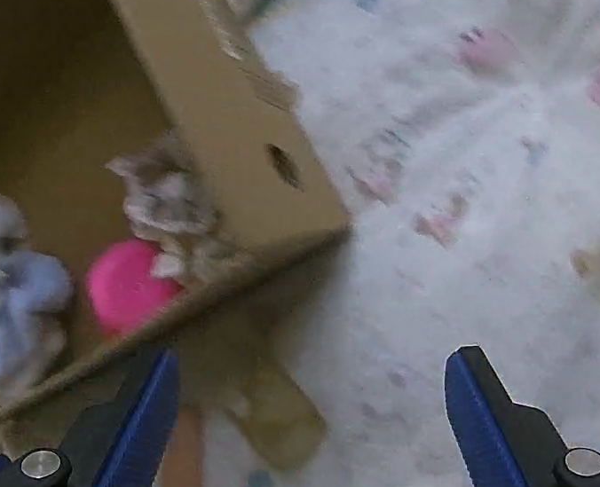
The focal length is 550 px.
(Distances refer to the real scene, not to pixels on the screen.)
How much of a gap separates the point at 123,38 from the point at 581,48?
0.232m

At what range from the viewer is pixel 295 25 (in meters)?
0.265

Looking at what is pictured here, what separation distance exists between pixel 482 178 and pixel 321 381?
9.8 centimetres

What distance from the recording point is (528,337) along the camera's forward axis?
157 millimetres

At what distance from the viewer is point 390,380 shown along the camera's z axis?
185 millimetres

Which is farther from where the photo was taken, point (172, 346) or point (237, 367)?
point (172, 346)

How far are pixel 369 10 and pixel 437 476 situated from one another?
20.3cm

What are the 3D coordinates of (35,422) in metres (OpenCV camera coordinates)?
(-0.165, 0.113, 0.302)

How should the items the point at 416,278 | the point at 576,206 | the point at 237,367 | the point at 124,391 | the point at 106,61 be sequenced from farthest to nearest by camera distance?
1. the point at 106,61
2. the point at 237,367
3. the point at 416,278
4. the point at 576,206
5. the point at 124,391

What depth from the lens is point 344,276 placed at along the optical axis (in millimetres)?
213

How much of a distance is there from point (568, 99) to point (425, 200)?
69mm

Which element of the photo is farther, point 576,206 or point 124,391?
point 576,206

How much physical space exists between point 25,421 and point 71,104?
20.1 cm

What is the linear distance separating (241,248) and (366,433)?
0.087m

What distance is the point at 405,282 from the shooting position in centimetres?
19.3

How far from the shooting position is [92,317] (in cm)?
29.4

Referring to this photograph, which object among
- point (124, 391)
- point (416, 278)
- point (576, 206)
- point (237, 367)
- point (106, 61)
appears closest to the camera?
point (124, 391)

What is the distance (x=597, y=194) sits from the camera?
0.510 feet

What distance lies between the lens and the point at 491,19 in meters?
0.212

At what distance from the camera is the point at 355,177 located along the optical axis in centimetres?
23.4

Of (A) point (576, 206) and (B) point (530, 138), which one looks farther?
(B) point (530, 138)

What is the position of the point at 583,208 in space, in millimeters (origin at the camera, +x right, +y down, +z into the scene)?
(90, -10, 157)

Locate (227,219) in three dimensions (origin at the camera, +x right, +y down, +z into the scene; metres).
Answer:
(-0.019, -0.006, 0.146)
